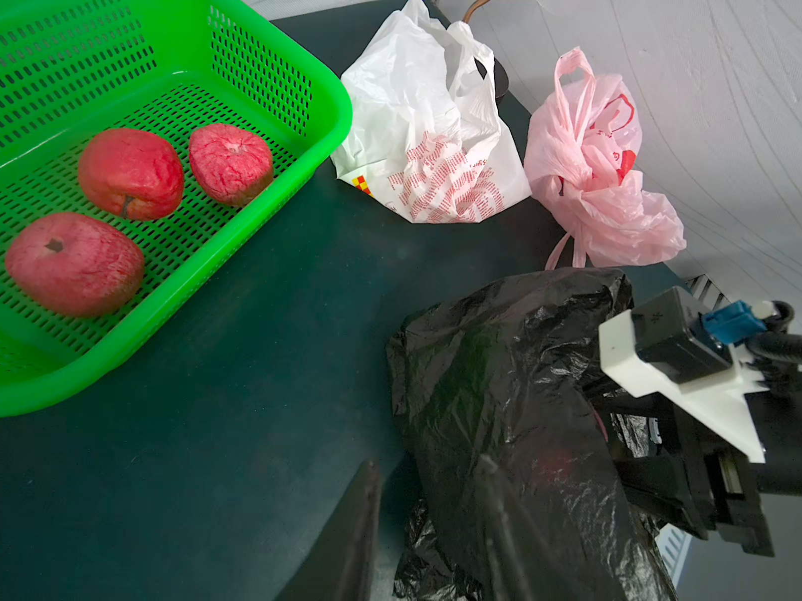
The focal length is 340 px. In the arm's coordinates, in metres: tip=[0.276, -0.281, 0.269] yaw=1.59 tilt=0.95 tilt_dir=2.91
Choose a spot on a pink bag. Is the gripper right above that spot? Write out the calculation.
Pink bag: at (624, 224)
Going straight down, the gripper lands at: (342, 467)
Offset right in the image ≈ 0.263 m
Offset up in the image ≈ 0.223 m
Image right, in the arm's axes = (cos(yaw), sin(yaw)) = (cos(1.59), sin(1.59)) = (-0.019, 1.000)
Image up, in the arm's axes = (-sin(yaw), cos(yaw)) = (-1.000, -0.019)
Move = offset right · image right + offset up · image up = 0.263 · (-0.019, 1.000) + 0.223 · (-1.000, -0.019) = (-0.228, 0.259) m
Goal = tip + move = (0.276, -0.281) + (-0.228, 0.259) = (0.048, -0.022) m
Length of the move = √((-0.228)² + 0.259²) = 0.345 m
Lined up (within 0.02 m)? 0.345 ≥ 0.02, so no
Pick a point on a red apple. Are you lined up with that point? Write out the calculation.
Red apple: at (72, 261)
Going straight down, the gripper lands at: (342, 467)
Offset right in the image ≈ -0.213 m
Offset up in the image ≈ 0.128 m
Image right, in the arm's axes = (cos(yaw), sin(yaw)) = (cos(1.59), sin(1.59)) = (-0.019, 1.000)
Image up, in the arm's axes = (-sin(yaw), cos(yaw)) = (-1.000, -0.019)
Move = offset right · image right + offset up · image up = -0.213 · (-0.019, 1.000) + 0.128 · (-1.000, -0.019) = (-0.124, -0.215) m
Goal = tip + move = (0.276, -0.281) + (-0.124, -0.215) = (0.152, -0.496) m
Length of the move = √((-0.124)² + (-0.215)²) = 0.248 m
Lined up (within 0.02 m)? 0.248 ≥ 0.02, so no
